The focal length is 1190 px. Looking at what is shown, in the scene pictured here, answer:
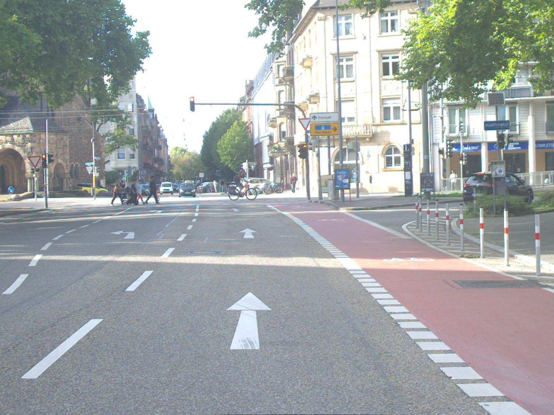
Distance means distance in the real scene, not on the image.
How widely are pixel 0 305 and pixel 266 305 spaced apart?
3.05 meters

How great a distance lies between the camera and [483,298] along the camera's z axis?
14372 mm

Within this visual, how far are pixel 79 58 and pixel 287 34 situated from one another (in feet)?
97.3

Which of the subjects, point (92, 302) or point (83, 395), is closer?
point (83, 395)

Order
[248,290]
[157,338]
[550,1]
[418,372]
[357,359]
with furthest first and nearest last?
1. [550,1]
2. [248,290]
3. [157,338]
4. [357,359]
5. [418,372]

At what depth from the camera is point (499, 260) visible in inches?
826

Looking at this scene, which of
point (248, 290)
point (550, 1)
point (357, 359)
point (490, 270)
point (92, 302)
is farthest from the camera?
point (550, 1)

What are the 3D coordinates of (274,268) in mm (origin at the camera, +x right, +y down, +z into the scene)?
(-42, 970, 18955)

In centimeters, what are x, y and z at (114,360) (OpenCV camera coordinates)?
(-133, 124, 967)

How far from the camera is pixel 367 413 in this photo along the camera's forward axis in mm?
7580

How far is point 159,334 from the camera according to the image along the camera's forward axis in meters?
11.1

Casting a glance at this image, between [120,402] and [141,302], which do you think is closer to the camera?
[120,402]

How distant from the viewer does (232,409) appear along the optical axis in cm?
769

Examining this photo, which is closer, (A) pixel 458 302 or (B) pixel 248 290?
(A) pixel 458 302

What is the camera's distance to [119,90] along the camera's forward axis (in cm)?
6739

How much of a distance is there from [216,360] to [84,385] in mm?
1498

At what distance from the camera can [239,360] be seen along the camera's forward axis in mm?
9704

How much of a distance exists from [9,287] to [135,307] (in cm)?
315

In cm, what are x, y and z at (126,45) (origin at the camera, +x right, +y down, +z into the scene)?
(-809, -866, 6400)

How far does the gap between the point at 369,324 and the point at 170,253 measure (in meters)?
10.8

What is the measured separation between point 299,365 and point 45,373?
198 cm

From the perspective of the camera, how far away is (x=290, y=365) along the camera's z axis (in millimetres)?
9336

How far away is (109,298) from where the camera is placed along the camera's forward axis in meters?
14.4
